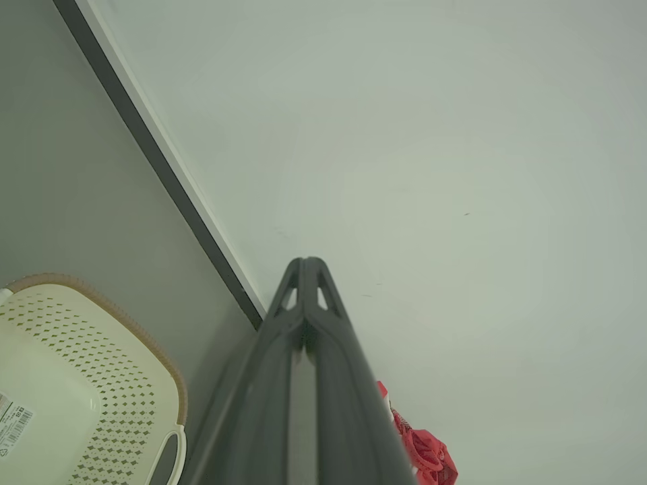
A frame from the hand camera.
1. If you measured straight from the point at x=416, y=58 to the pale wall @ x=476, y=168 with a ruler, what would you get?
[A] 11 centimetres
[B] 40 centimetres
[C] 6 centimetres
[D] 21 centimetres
D
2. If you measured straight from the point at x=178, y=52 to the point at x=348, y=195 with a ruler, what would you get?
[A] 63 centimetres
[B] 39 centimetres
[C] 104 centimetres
B
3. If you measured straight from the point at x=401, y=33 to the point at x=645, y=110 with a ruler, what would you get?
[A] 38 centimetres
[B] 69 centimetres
A
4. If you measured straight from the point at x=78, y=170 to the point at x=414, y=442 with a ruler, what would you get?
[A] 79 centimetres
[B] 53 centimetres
A
